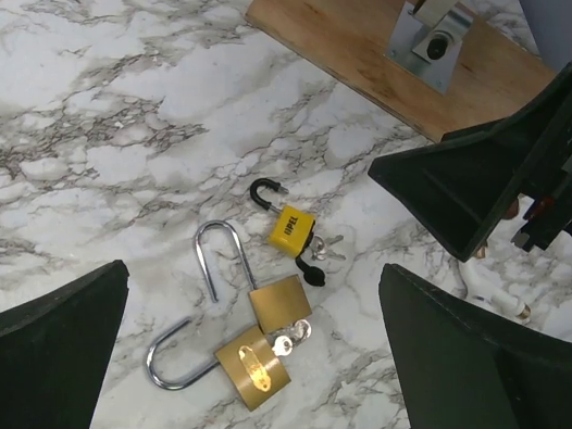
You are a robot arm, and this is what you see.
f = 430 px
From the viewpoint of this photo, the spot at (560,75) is 17 cm away.
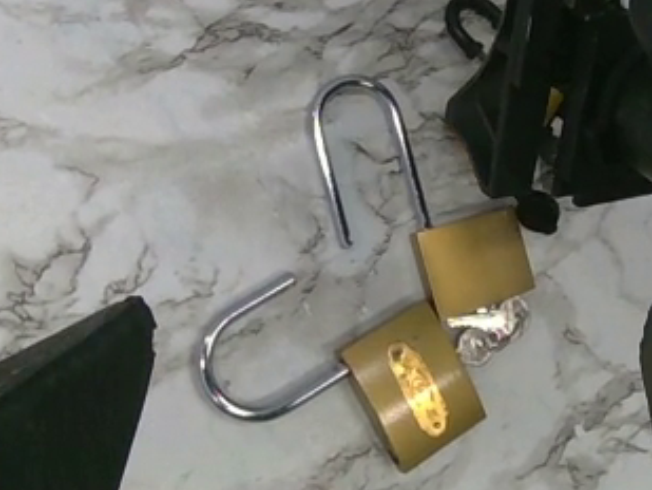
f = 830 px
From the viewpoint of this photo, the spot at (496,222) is 41 cm away.
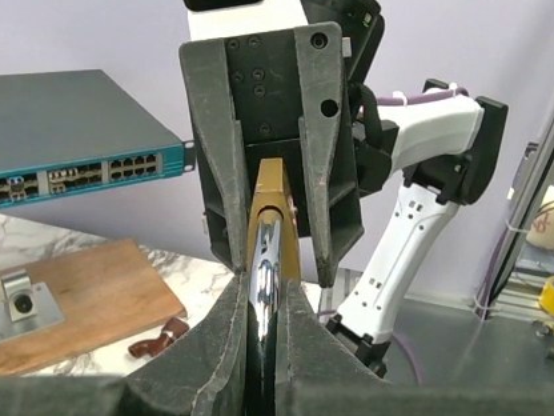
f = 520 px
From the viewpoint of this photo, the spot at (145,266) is 91 cm away.
